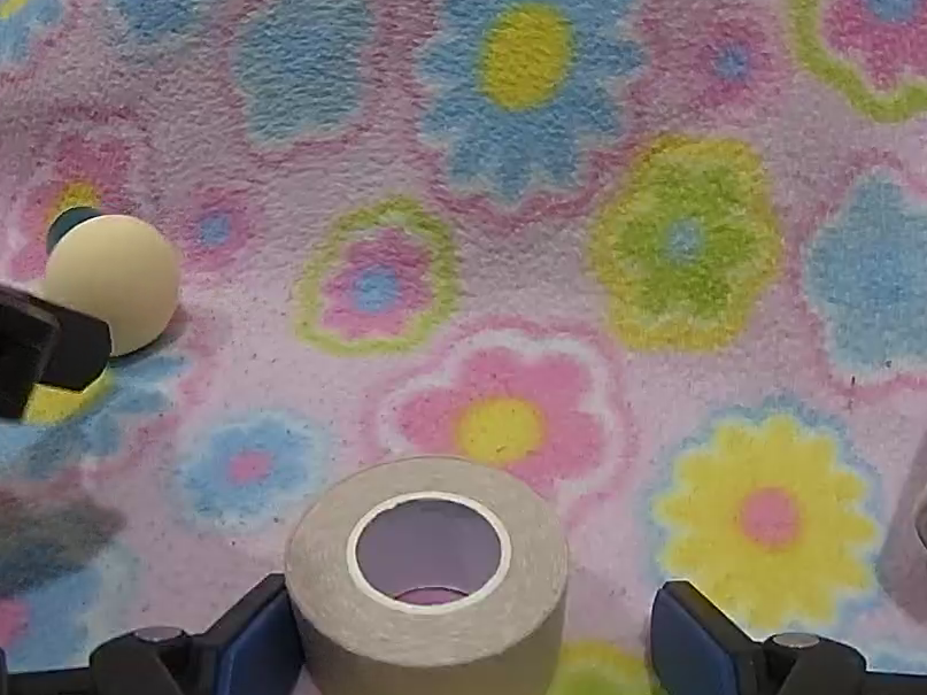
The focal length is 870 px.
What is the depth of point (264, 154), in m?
0.213
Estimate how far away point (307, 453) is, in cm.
18.5
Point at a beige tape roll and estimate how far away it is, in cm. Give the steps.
Location: (426, 571)
Edge pixels: (288, 591), (563, 610)
Size in the image = sqrt((563 - 288)^2 + (610 - 591)^2) = 276 px
Real size ≈ 3.9 cm
Distance from the camera = focal length * real size / size in the image = 870 * 3.9 / 276 = 12.3 cm
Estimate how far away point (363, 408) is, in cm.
19.6
